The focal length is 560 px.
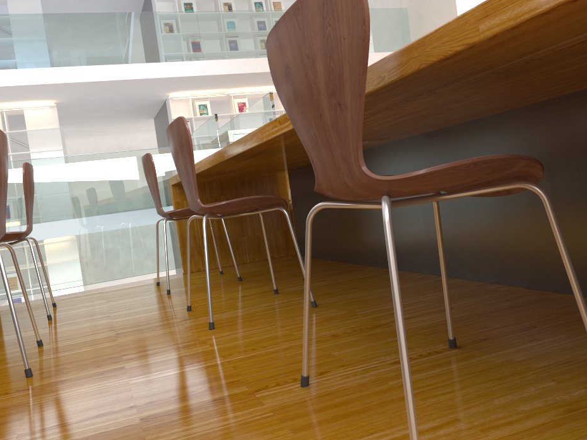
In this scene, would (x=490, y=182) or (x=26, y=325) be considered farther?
(x=26, y=325)

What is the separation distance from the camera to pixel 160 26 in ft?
26.7

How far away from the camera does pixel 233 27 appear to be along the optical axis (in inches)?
335

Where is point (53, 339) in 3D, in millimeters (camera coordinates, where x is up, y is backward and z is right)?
(-422, -1981, -850)

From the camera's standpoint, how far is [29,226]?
8.20 feet

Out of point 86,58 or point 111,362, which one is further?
point 86,58

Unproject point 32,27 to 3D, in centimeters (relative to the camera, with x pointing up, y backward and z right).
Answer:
(260, -753, -352)

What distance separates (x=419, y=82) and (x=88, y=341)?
4.59ft

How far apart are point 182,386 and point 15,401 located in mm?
404

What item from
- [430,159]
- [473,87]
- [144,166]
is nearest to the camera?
[473,87]

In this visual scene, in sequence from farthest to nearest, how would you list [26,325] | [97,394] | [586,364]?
[26,325], [97,394], [586,364]

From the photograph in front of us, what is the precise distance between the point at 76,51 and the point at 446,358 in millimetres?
7784

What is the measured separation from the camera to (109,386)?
1.32 meters

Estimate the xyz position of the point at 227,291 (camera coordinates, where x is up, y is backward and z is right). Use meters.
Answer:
(-0.32, -2.54, -0.30)

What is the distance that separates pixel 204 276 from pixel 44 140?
6503mm

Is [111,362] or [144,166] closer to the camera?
[111,362]

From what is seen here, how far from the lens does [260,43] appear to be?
28.4 ft

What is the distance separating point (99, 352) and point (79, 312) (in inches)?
36.4

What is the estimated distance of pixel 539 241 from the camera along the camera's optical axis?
5.54ft

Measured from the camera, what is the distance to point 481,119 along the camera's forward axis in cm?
185

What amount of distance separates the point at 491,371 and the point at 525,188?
38 centimetres

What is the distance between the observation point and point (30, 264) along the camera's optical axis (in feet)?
10.4

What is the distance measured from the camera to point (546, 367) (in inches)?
41.9
